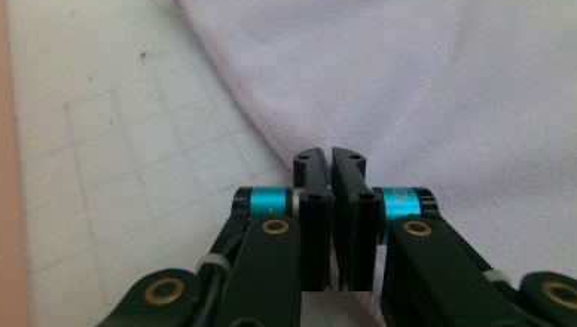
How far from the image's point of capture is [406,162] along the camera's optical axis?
0.118m

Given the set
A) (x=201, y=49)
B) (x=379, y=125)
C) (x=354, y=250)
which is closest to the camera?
(x=354, y=250)

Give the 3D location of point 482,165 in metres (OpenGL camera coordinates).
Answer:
(0.080, -0.001, -0.131)

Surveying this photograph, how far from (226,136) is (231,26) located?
0.237ft

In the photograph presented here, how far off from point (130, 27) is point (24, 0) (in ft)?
0.219

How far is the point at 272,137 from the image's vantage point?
5.26 inches

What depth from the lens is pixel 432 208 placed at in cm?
7.9

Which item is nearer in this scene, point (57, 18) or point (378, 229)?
point (378, 229)

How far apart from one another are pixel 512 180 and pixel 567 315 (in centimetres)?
9.3

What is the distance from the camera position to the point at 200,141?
0.134 metres

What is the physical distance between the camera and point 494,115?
14.7cm

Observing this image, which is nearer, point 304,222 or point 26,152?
point 304,222

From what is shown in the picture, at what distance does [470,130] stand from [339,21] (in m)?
0.092

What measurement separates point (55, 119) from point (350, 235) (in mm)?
133

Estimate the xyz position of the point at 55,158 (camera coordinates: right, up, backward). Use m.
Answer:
(-0.091, 0.002, -0.127)

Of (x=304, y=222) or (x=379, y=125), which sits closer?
(x=304, y=222)

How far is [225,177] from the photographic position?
0.125 meters

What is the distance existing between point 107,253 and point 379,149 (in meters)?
0.102

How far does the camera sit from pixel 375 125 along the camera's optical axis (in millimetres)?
140

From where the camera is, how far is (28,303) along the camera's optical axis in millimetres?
98

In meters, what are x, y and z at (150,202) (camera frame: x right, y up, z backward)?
(-0.050, -0.014, -0.119)

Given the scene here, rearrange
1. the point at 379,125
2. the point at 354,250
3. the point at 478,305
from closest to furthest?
the point at 478,305, the point at 354,250, the point at 379,125

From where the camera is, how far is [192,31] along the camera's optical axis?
0.565 ft
